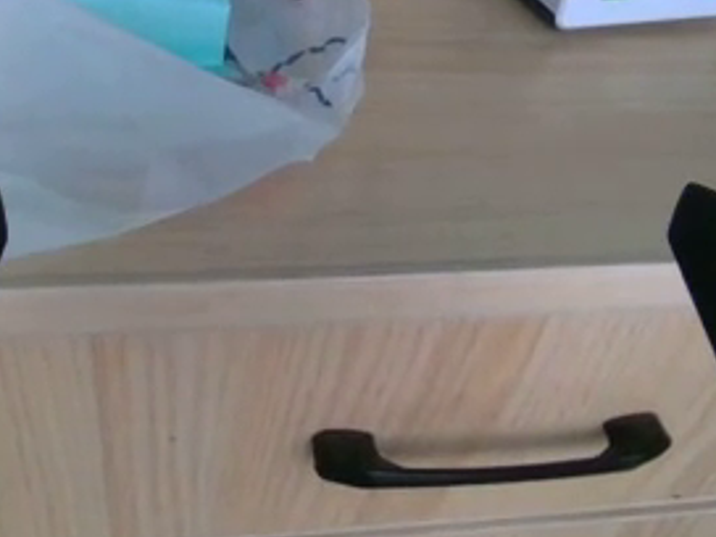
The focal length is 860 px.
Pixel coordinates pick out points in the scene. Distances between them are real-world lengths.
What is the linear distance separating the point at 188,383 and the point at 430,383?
78mm

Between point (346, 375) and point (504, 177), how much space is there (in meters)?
0.086

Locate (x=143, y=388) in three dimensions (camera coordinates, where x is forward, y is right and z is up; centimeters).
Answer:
(26.1, -6.5, -3.6)

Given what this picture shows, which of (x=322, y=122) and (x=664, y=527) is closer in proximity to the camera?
(x=322, y=122)

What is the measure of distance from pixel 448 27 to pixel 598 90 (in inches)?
2.57

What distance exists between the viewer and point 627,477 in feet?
1.155

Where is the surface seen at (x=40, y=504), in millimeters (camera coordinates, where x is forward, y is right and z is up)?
(297, -110, -82)

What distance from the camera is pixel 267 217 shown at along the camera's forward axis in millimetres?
264

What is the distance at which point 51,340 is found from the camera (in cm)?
23.9

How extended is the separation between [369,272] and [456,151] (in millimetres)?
72

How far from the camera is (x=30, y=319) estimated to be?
23.1 centimetres

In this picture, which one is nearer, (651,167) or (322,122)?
(322,122)

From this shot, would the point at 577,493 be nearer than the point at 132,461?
No

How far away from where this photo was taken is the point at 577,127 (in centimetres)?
32.4

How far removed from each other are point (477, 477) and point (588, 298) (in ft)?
0.263

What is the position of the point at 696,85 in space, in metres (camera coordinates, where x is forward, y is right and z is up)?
(0.358, 0.135, 0.073)

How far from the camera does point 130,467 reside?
290 millimetres

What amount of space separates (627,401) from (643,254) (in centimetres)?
6.1

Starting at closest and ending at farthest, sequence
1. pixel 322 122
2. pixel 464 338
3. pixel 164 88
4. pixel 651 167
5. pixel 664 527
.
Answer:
pixel 164 88
pixel 322 122
pixel 464 338
pixel 651 167
pixel 664 527

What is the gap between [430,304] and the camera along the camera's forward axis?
0.257 m

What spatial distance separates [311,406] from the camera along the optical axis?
0.283 metres

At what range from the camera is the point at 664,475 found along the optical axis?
0.355 metres

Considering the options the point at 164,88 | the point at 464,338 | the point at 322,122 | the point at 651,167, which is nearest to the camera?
the point at 164,88
